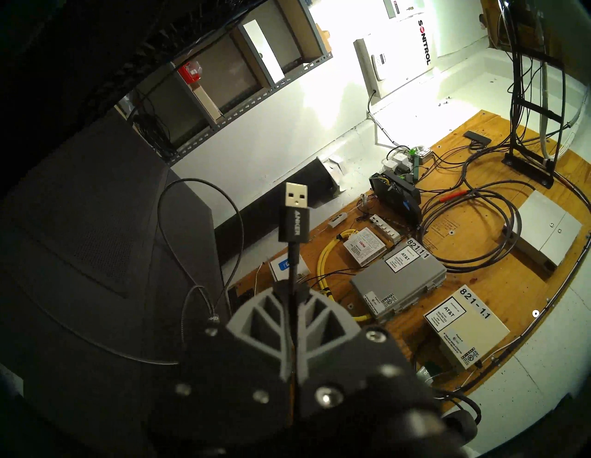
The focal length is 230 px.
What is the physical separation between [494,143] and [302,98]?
1.36 meters

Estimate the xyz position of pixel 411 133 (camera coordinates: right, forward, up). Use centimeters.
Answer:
(96.8, 173.9, 76.8)

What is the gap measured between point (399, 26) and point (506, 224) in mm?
1546

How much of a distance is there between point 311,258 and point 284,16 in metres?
1.51

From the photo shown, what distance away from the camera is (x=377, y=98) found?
5.551 feet

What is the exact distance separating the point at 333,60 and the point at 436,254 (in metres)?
1.43

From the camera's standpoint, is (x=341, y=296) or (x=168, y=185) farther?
(x=341, y=296)

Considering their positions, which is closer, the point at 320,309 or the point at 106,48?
the point at 320,309

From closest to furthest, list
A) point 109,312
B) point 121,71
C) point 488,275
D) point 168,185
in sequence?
point 109,312, point 121,71, point 168,185, point 488,275

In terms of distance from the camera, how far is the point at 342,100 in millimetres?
1631

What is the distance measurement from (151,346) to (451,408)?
101.9cm

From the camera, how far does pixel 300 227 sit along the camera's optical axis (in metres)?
0.11

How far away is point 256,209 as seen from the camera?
1669mm

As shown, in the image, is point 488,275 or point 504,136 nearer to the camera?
point 488,275

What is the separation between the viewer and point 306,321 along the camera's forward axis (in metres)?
0.09

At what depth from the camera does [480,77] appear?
177.9 centimetres

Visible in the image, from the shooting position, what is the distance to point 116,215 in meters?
0.26

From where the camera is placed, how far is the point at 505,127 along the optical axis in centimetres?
130.7

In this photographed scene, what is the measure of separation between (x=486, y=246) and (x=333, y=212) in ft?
3.08

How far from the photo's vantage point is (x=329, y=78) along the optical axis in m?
1.50

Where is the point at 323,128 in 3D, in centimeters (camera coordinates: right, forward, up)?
(23.0, 170.1, 76.9)

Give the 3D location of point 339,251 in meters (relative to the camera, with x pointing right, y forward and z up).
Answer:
(0.275, 1.340, -0.143)

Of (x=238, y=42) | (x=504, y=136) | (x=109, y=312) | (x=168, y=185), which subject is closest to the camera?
(x=109, y=312)
